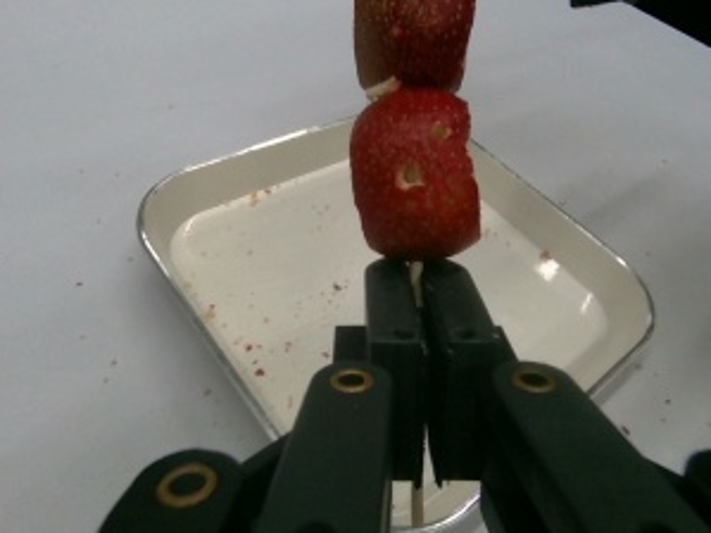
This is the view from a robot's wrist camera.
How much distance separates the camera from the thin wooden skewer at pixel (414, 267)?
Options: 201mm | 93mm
93mm
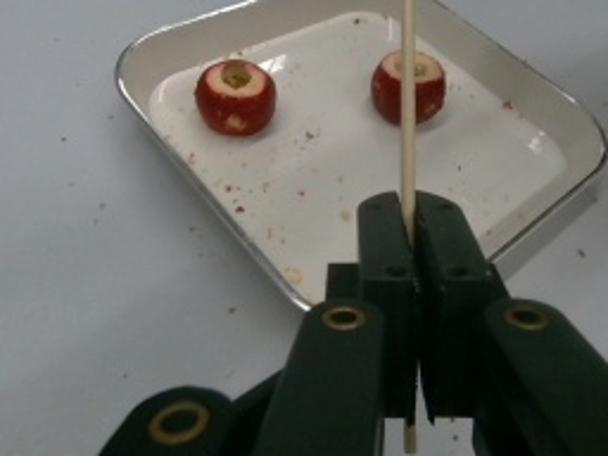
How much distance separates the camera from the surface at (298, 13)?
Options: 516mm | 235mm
235mm
